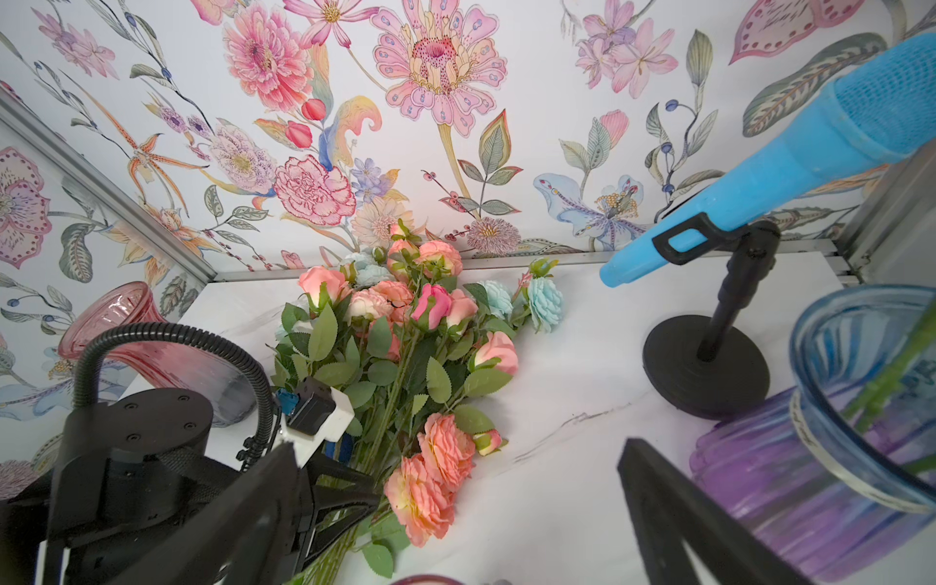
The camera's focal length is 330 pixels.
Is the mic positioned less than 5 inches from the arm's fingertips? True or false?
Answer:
false
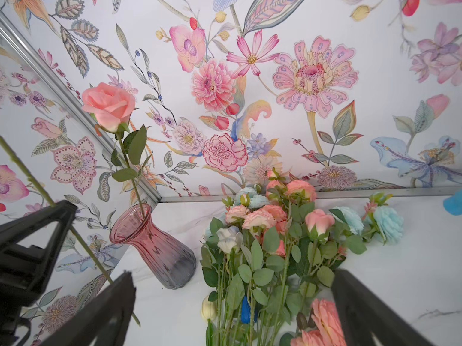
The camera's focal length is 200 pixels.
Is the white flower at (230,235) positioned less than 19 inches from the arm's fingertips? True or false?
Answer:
true
